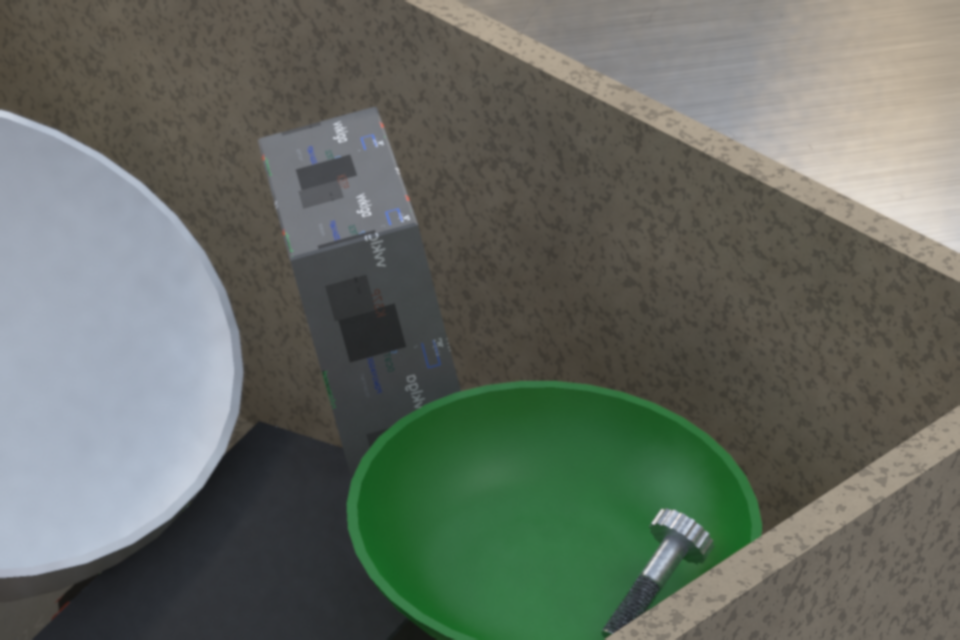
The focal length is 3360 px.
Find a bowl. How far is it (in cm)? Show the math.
Location: (536, 508)
Edge pixels: (347, 510), (758, 510)
Apparent size = 758 - 347 = 411 px
True size ≈ 12.1 cm
Depth = focal length × true size / apparent size = 3360 × 12.1 / 411 = 98.9 cm
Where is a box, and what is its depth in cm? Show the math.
Location: (359, 274)
Edge pixels: (304, 307), (429, 273)
Apparent size = √((429 - 304)² + (307 - 273)²) = 130 px
True size ≈ 3.9 cm
Depth = focal length × true size / apparent size = 3360 × 3.9 / 130 = 100.8 cm
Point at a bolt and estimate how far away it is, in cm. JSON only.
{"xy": [662, 564], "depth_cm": 97.7}
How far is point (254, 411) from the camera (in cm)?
127.7
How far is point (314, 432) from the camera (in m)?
1.254
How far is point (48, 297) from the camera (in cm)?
112.7
